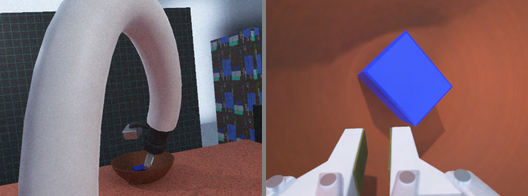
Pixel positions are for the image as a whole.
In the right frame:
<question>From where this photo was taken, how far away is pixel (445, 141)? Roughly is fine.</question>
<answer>137 mm</answer>
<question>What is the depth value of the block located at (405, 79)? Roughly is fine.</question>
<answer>97 mm</answer>
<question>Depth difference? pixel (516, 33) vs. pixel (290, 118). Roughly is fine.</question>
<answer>26 mm</answer>
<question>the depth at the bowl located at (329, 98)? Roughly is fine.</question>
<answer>114 mm</answer>
